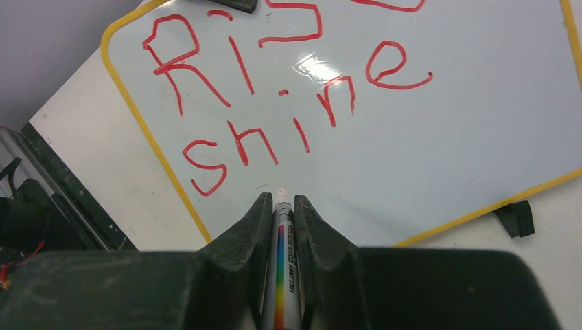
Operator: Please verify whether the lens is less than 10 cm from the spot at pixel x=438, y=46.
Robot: Nope
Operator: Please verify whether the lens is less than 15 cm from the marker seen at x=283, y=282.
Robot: Yep
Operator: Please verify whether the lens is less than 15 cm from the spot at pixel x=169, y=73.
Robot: Nope
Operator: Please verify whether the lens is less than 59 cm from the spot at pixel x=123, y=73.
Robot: Yep
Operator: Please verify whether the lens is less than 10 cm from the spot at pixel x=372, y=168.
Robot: Nope
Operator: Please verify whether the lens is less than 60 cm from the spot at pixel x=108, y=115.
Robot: Yep
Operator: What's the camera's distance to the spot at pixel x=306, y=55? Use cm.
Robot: Its depth is about 23.1 cm.
